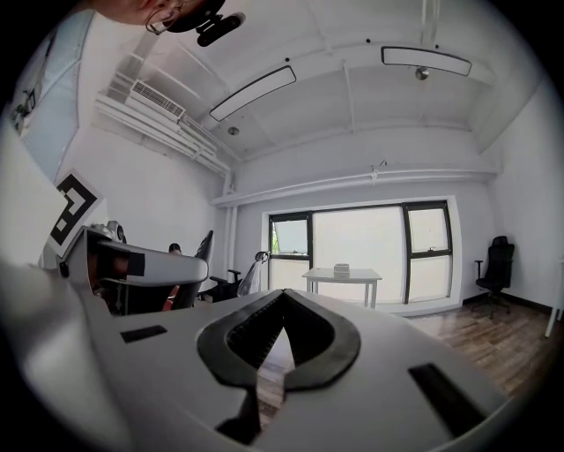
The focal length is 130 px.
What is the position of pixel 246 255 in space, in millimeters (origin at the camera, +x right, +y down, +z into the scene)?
(-802, 633, 2695)

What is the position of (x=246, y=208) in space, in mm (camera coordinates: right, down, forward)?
(-849, -370, 2879)

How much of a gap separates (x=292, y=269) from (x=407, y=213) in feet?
7.647

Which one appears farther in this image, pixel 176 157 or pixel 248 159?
pixel 248 159

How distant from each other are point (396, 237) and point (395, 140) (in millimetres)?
1604

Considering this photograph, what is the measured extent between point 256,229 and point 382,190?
2.359m

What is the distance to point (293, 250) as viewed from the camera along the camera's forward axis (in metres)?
2.773

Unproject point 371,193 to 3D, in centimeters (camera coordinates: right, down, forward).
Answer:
(134.9, -49.1, 182.5)

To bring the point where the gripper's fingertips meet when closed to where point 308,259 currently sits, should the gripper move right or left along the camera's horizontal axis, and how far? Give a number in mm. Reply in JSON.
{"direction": "right", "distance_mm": 455}

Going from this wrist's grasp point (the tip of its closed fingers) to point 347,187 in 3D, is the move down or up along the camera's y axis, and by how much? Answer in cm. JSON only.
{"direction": "up", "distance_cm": 66.7}

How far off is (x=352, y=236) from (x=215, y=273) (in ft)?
9.481

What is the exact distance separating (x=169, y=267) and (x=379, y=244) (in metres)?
2.547

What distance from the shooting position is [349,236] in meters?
2.208

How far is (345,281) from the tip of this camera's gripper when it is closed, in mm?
1498

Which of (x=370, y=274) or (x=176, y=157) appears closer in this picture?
(x=370, y=274)

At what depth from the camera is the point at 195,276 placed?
4.40 inches

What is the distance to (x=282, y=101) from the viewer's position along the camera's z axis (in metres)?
1.665

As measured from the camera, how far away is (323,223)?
2437mm

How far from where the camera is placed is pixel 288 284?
2.565 m

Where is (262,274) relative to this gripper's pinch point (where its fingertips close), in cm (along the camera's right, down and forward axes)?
(-43.5, 92.7, 241.4)

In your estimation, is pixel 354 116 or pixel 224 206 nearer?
pixel 354 116

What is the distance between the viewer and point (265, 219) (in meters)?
2.750

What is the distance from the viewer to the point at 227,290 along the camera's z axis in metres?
1.562

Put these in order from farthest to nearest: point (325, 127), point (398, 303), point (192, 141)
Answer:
point (325, 127), point (192, 141), point (398, 303)

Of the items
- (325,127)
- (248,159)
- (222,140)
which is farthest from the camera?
(248,159)

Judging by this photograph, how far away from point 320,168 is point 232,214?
6.592 feet

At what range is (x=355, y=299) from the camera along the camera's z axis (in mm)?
1988
